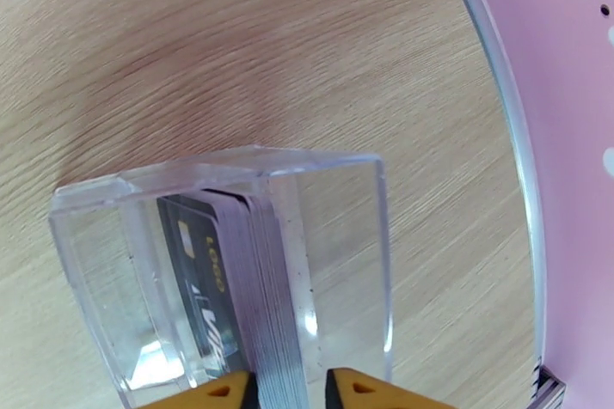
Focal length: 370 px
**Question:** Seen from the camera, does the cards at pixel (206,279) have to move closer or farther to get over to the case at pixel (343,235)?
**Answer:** farther

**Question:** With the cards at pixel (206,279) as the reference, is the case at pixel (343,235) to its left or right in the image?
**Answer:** right

